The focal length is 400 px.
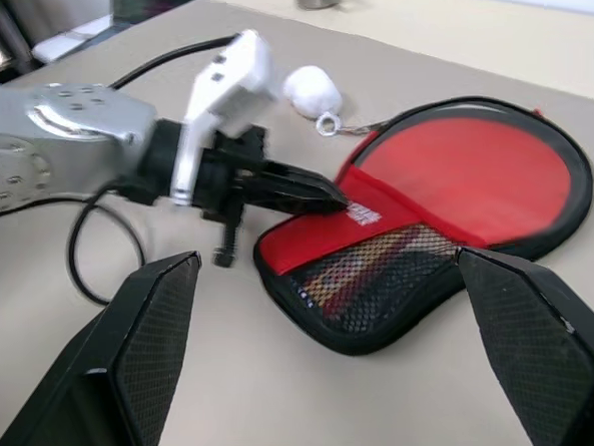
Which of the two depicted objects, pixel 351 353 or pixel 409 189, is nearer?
pixel 351 353

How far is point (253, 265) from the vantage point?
0.30 metres

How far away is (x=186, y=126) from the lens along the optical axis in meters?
0.23

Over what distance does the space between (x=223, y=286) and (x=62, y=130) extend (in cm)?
14.6

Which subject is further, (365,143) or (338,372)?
(365,143)

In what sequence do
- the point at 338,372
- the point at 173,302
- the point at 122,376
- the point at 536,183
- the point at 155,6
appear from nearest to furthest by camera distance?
the point at 122,376, the point at 173,302, the point at 338,372, the point at 536,183, the point at 155,6

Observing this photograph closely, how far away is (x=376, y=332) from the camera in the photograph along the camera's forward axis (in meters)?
0.24

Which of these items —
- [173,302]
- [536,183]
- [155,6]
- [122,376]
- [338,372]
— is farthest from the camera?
[155,6]

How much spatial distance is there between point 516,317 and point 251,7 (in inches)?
27.95

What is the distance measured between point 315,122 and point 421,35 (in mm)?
213

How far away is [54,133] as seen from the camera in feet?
0.67

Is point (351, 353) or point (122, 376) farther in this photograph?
point (351, 353)

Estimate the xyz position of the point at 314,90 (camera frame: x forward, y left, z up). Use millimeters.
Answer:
(405, -17, 135)

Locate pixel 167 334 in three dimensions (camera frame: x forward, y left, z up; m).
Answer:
(0.079, 0.026, -0.023)

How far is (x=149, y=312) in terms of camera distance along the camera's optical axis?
0.07 meters

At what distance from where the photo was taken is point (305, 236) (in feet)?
0.96

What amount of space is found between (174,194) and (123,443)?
0.19 m

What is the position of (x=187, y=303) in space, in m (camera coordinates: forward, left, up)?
(0.095, 0.026, -0.019)

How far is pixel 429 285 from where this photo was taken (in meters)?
0.26

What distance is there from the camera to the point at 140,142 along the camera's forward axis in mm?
229

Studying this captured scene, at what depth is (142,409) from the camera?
6.7 centimetres

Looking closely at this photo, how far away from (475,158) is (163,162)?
25.2cm

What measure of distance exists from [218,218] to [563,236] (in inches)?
9.51
